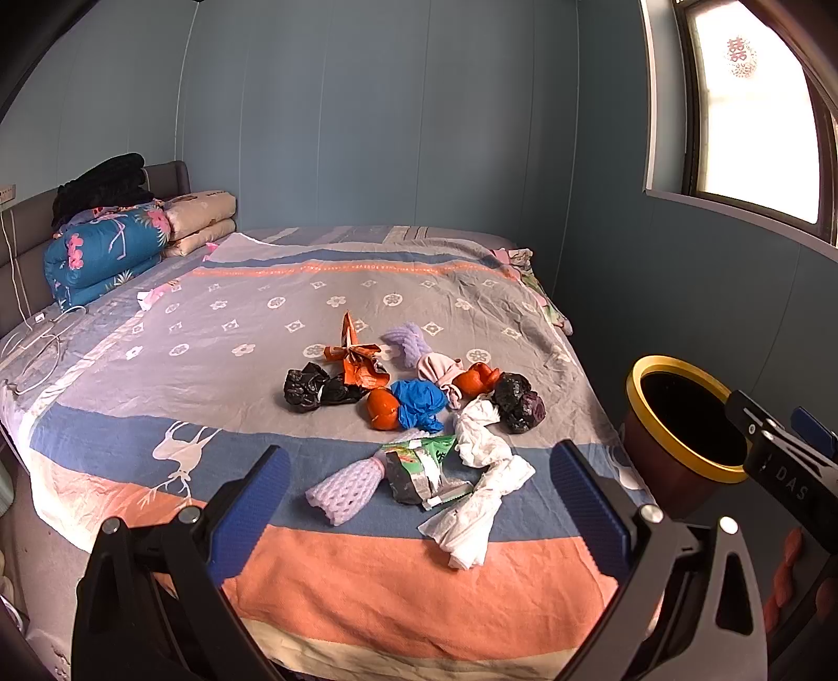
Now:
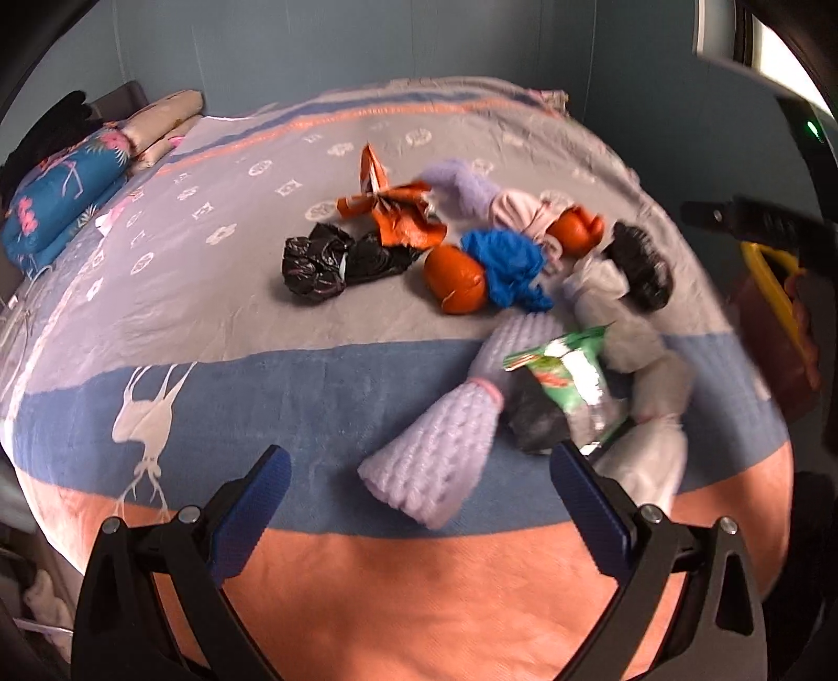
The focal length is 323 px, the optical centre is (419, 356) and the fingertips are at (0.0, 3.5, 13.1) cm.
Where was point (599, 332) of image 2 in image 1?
[447, 440]
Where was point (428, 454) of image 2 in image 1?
[341, 487]
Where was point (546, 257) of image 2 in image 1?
[449, 398]
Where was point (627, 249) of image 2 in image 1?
[501, 391]
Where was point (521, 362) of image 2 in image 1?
[392, 449]
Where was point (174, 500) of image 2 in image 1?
[197, 494]
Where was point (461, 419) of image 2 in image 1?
[358, 473]
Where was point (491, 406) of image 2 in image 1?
[376, 470]
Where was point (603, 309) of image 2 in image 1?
[469, 430]
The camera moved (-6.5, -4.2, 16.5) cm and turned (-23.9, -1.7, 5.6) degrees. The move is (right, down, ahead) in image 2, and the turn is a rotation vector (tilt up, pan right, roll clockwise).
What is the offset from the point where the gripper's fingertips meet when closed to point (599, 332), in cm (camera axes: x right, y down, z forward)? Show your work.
In image 1: (447, 440)
Lens distortion: too large to triangulate
Depth by eye ≈ 16.3 cm
Right of the camera ≈ 10.2 cm
Down from the camera ≈ -1.4 cm
From the fingertips = (right, down, depth) - fingertips = (10.2, -1.4, 16.3) - (0.0, 3.5, 13.1) = (10.2, -4.9, 3.2) cm
Between the fingers? no
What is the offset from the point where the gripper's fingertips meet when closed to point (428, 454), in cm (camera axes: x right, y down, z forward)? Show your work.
In image 1: (341, 487)
Lens distortion: too large to triangulate
Depth by eye ≈ 14.1 cm
Right of the camera = (x - centre x) · depth / focal length = (428 - 419) · 14.1 / 323 = 0.4 cm
Down from the camera = (y - centre y) · depth / focal length = (454 - 356) · 14.1 / 323 = 4.3 cm
From the fingertips = (right, down, depth) - fingertips = (0.4, 4.3, 14.1) - (0.0, 3.5, 13.1) = (0.4, 0.8, 1.0) cm
Between the fingers? maybe
